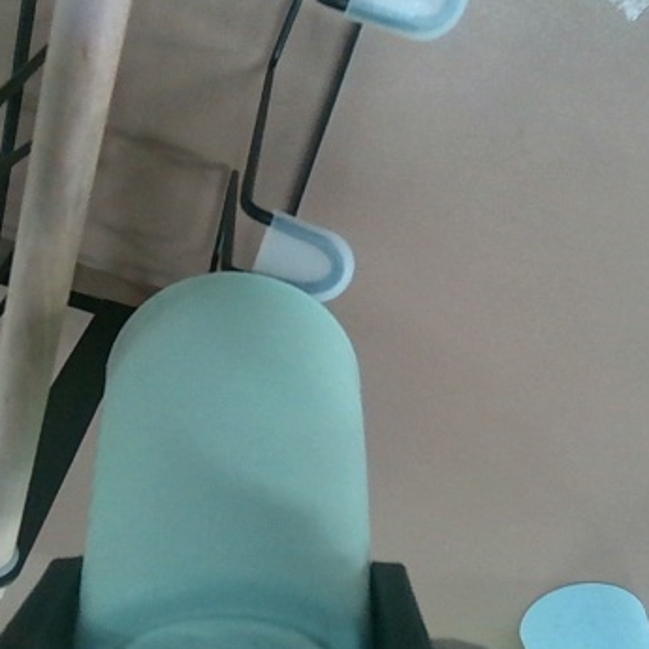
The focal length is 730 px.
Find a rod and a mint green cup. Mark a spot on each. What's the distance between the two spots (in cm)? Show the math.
Rod: at (59, 217), depth ≈ 15.3 cm
Mint green cup: at (222, 480), depth ≈ 13.5 cm
Gap in the image plane ≈ 6.3 cm
Depth gap = 15.3 - 13.5 = 1.8 cm
Total distance = sqrt(gap in the image plane^2 + depth gap^2) = sqrt(6.3^2 + 1.8^2) = 6.6 cm
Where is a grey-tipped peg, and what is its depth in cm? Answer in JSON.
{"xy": [309, 253], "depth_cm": 18.0}
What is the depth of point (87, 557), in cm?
14.0
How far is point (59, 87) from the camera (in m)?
0.140
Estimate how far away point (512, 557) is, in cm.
42.4
